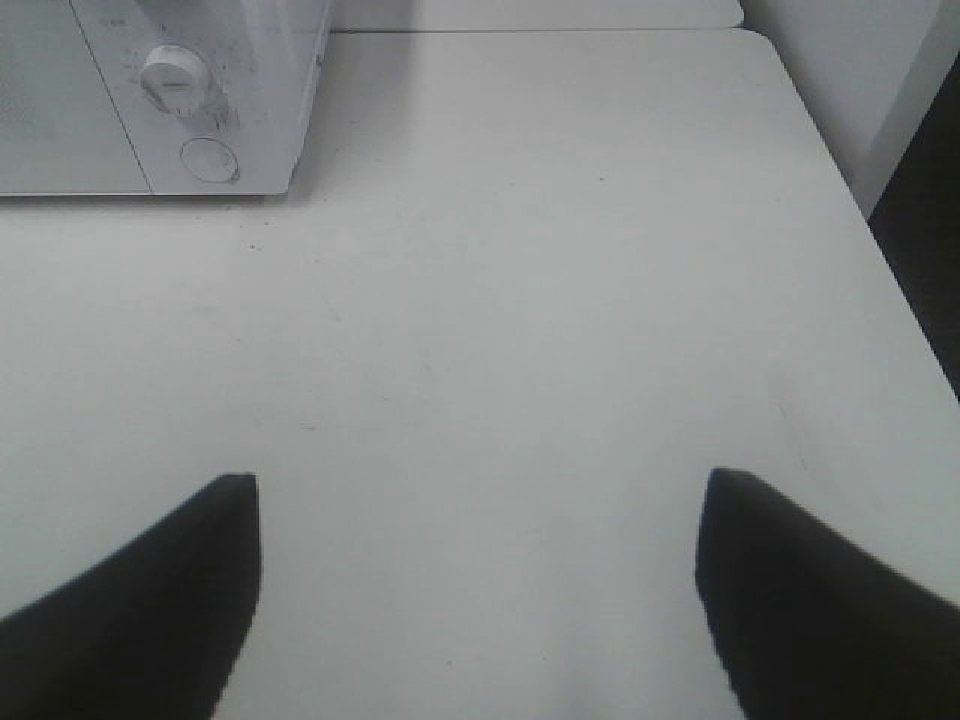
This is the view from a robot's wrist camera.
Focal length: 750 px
Input: Across, is the knob at column 177, row 83 bigger than 2.8 cm? Format: JSON
Output: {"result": true}
Input: Along the viewing direction, how far away is the knob at column 177, row 83 in centimetres? A rough figure will do. Format: JSON
Output: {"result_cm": 43}
